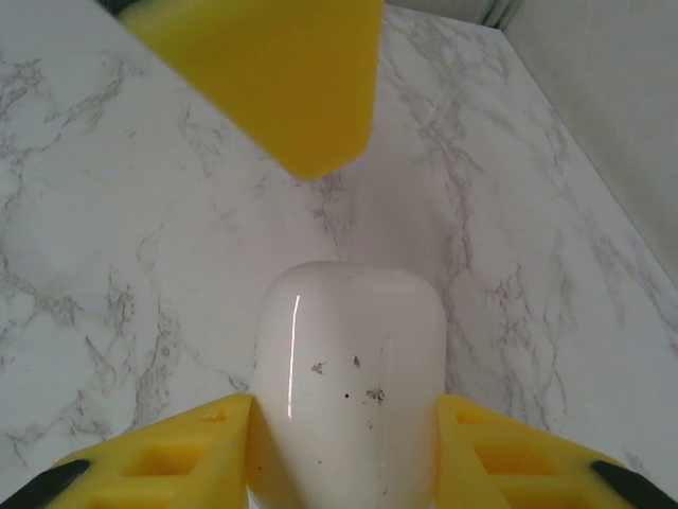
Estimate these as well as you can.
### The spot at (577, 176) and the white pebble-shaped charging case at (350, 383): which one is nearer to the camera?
white pebble-shaped charging case at (350, 383)

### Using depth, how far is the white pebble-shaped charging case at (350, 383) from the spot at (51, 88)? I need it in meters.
0.339

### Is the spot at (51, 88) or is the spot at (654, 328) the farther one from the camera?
spot at (654, 328)

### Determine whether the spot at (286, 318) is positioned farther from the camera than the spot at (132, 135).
no

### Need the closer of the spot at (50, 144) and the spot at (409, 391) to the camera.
spot at (409, 391)

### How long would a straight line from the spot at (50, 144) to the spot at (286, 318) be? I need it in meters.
0.276

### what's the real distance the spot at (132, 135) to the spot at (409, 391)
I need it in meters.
0.298

